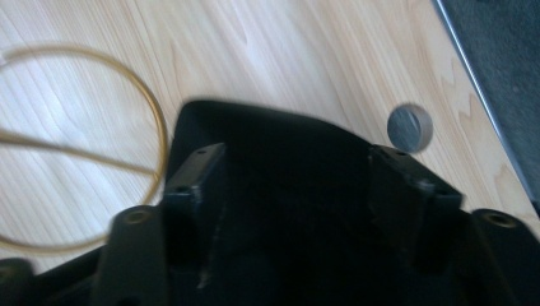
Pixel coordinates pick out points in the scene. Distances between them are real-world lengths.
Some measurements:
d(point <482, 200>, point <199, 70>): 0.30 m
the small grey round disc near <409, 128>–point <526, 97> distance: 1.11 m
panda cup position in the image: Not in frame
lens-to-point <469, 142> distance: 0.28 m
